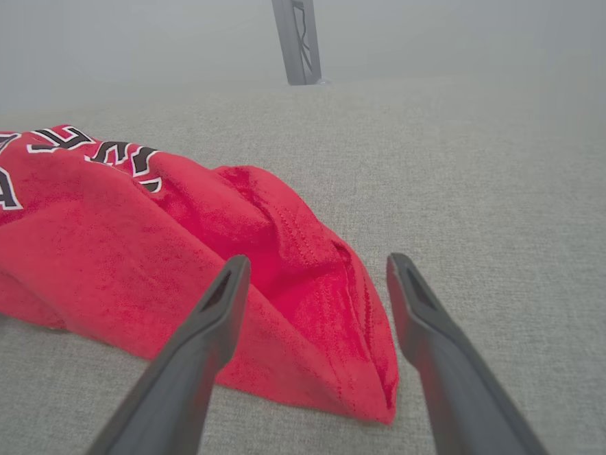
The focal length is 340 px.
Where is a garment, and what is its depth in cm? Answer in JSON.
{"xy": [116, 235], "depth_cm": 16.8}
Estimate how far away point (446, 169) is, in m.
0.237
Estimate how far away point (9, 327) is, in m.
0.192
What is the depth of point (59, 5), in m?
0.634
